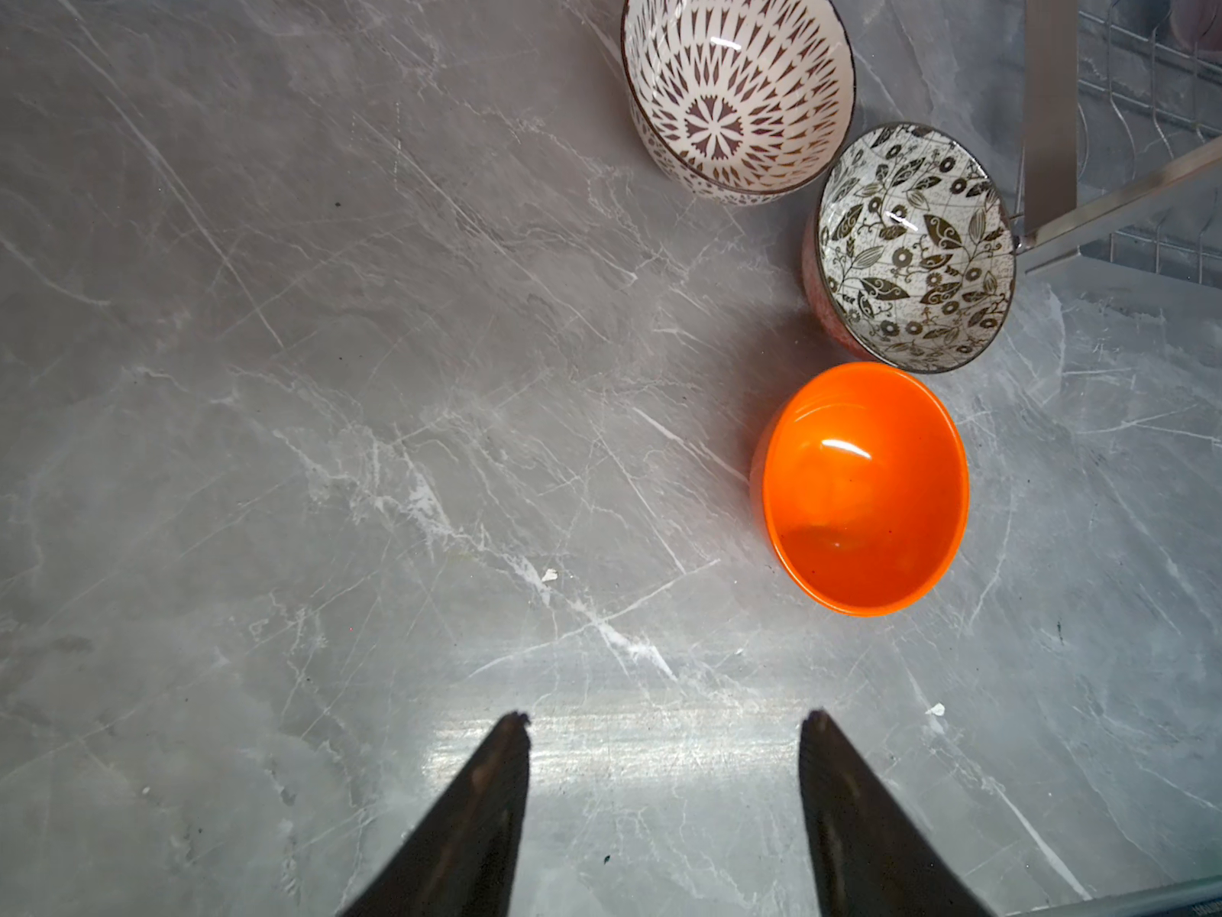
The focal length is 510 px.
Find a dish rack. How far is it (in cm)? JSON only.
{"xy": [1181, 224], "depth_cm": 38.3}
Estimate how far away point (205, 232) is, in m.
0.226
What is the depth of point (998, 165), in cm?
34.2
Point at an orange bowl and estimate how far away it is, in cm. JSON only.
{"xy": [860, 469], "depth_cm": 28.0}
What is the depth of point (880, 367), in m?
0.245
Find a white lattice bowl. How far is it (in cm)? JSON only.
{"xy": [742, 81], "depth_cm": 27.5}
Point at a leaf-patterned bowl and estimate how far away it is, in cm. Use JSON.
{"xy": [906, 246], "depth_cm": 30.2}
